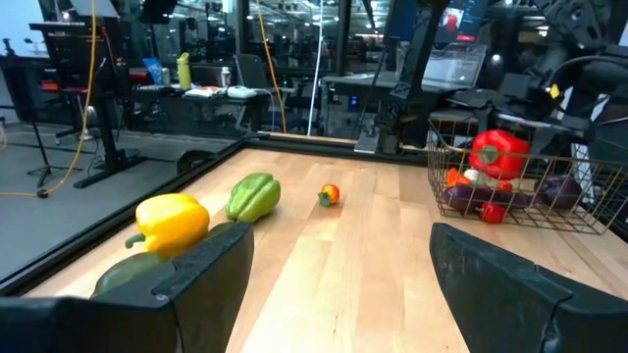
- Suppose the green pepper @ [256, 192] stays put and the green avocado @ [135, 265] gets nudged toward it. Seen from the camera, does the green avocado slide left or right?
- right
- Which direction, right or left, is a sideways-moving arm going if it passes over the green pepper @ [256, 192] before the green avocado?
- left
- With a gradient filter shading the lower part of the frame, which of the green avocado or the green pepper @ [256, 192] receives heavier shading?
- the green avocado
- If you pan a magnifier upward starting at the photo's bottom edge, which of the green pepper @ [256, 192] or the green avocado does it pass over first?
- the green avocado
